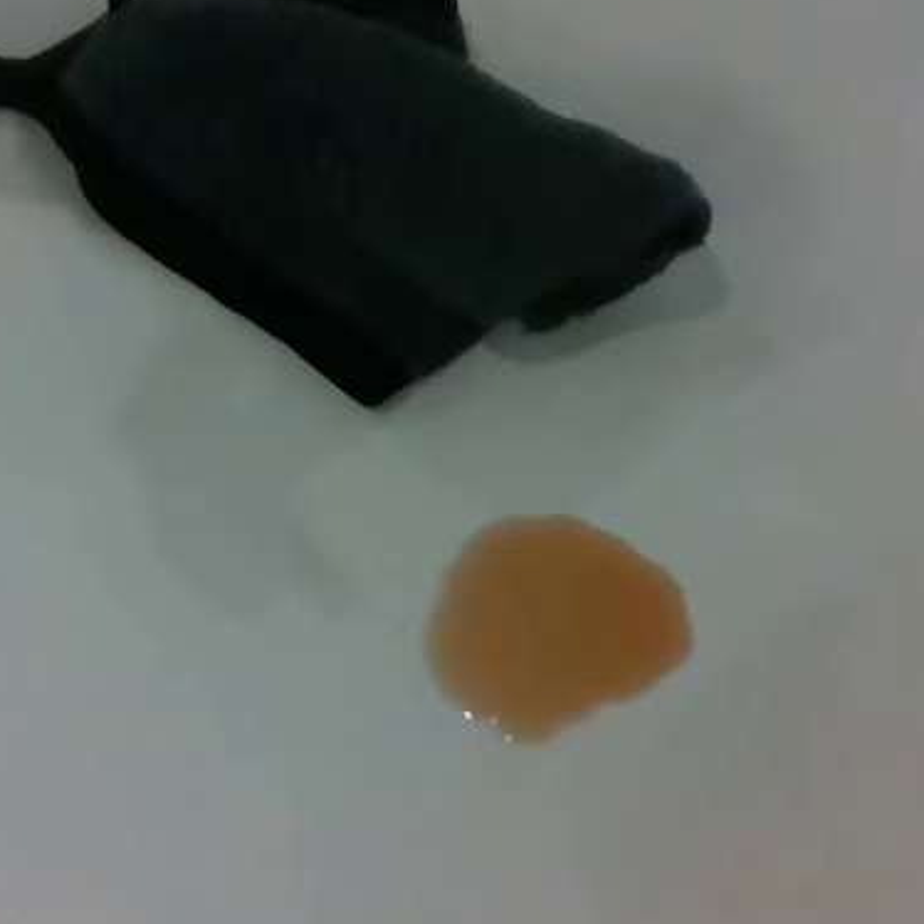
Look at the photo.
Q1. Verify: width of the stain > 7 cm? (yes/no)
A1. No

